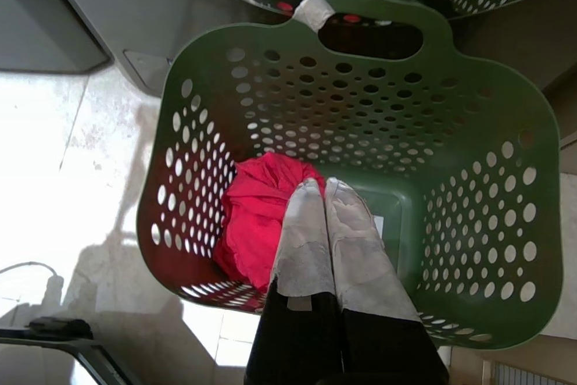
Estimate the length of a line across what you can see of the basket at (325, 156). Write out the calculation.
Real size ≈ 38.5 cm
Edge pixels: (157, 128), (560, 197)
Size in pixels = √((560 - 157)² + (197 - 128)²) = 409 px
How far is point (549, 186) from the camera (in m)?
0.37
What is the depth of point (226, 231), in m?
0.56
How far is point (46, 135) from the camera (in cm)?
67.1
